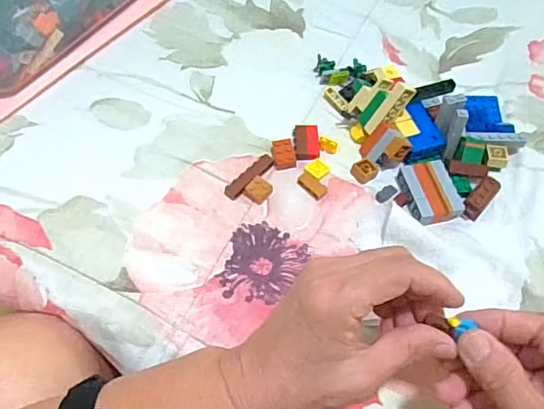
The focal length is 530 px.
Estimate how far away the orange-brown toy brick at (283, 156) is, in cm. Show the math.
Opposite edges: (280, 139), (286, 169)
Real size ≈ 2.5 cm
Apparent size = √((286 - 280)² + (169 - 139)²) = 31 px
Depth = focal length · real size / apparent size = 530 · 2.5 / 31 = 42.7 cm
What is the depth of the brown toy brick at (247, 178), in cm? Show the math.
Opposite edges: (226, 196), (271, 156)
Real size ≈ 4.8 cm
Apparent size = √((271 - 226)² + (196 - 156)²) = 60 px
Depth = focal length · real size / apparent size = 530 · 4.8 / 60 = 42.4 cm
